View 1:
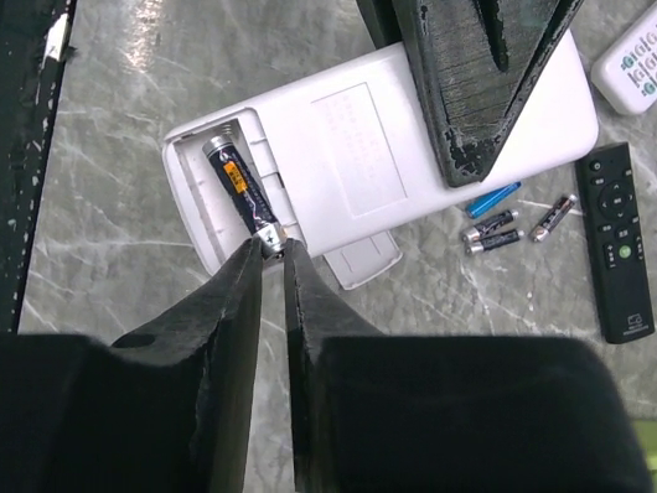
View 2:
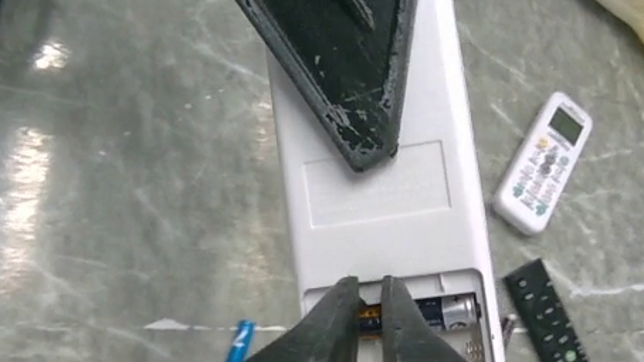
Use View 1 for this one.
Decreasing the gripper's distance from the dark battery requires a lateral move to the left.
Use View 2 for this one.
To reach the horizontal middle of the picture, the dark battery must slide left.
